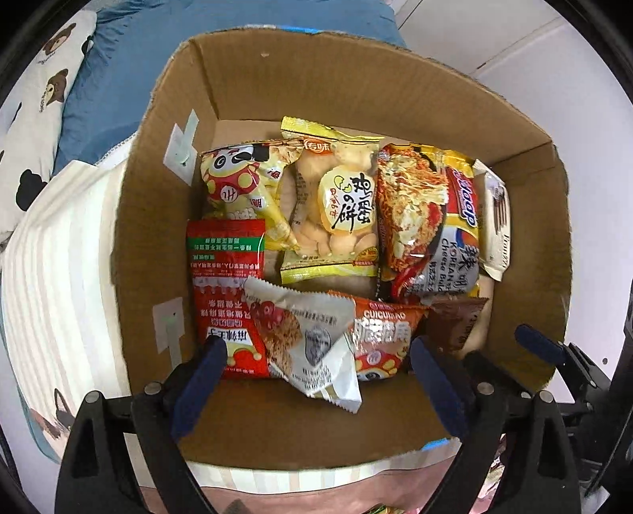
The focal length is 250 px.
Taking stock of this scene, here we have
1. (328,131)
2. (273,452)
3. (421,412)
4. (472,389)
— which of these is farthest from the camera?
(328,131)

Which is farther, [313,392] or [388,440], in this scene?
[313,392]

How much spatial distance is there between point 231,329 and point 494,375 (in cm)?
16.9

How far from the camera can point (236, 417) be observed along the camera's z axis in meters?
0.127

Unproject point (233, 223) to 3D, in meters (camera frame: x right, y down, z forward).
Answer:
(-0.056, -0.023, 0.156)

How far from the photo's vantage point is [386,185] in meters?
0.186

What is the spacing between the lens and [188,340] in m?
0.158

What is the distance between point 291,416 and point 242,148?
180 millimetres

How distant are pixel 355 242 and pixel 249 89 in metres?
0.148

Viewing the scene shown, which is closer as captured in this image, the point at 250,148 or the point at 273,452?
the point at 273,452

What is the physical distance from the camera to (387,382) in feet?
0.581

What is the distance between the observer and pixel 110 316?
0.491ft

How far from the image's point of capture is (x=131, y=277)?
95mm

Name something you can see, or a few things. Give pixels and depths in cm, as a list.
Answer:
- box (164, 220): 12.6 cm
- white packet (311, 348): 13.4 cm

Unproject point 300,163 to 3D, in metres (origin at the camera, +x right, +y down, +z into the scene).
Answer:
(-0.012, -0.068, 0.167)

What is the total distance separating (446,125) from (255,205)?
179 mm

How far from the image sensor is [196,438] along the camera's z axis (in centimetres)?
9.8

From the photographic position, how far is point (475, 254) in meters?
0.175
